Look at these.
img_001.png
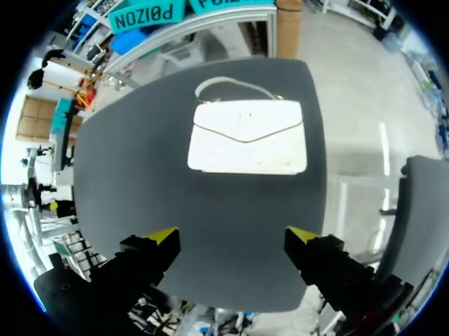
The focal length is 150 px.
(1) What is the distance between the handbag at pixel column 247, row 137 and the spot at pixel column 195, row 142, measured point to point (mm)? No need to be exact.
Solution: 89
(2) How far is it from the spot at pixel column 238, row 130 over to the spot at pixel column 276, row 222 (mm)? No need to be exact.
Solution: 192
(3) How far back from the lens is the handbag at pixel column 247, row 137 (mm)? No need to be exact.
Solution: 232
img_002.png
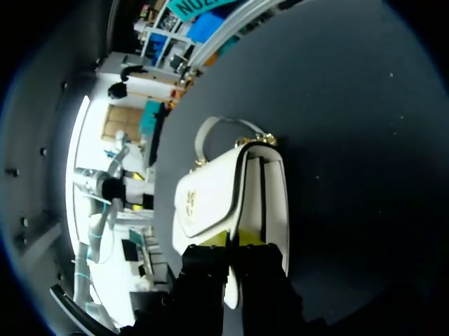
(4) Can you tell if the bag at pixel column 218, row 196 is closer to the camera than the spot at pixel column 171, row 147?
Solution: Yes.
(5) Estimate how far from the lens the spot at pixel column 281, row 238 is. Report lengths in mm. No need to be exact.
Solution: 111
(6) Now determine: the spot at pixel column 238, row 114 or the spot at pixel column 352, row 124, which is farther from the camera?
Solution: spot at pixel column 238, row 114
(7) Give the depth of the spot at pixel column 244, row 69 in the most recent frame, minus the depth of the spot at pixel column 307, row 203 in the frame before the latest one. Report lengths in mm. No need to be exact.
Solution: -46
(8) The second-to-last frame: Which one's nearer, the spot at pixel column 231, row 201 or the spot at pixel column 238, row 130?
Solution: spot at pixel column 238, row 130
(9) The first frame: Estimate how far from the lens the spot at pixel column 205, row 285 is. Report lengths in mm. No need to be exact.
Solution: 310
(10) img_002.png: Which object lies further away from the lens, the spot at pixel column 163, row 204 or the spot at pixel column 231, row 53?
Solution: spot at pixel column 163, row 204
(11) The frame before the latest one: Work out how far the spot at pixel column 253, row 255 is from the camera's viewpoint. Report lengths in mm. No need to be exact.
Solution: 286
